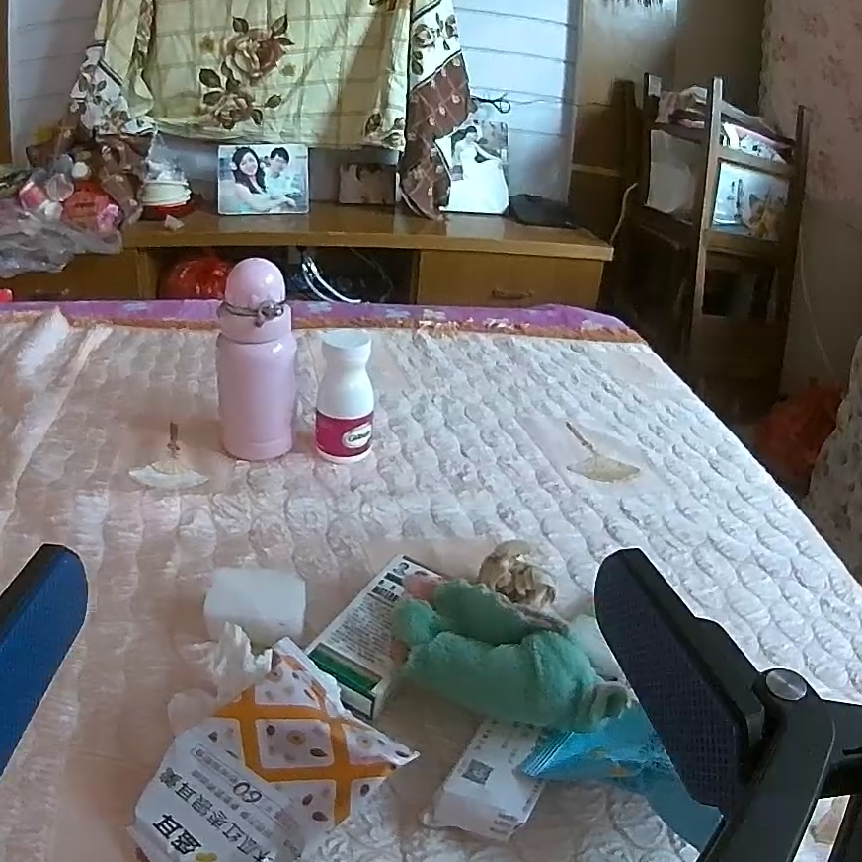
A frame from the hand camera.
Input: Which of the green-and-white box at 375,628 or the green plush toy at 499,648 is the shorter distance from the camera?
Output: the green plush toy
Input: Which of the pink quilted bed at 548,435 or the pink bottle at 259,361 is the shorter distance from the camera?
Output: the pink bottle
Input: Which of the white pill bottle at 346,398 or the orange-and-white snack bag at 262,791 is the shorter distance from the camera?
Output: the orange-and-white snack bag
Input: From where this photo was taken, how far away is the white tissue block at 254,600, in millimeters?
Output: 343 millimeters
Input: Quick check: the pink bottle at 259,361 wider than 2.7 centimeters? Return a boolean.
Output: true
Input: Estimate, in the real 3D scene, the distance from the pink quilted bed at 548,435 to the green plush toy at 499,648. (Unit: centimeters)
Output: 33.1 centimeters
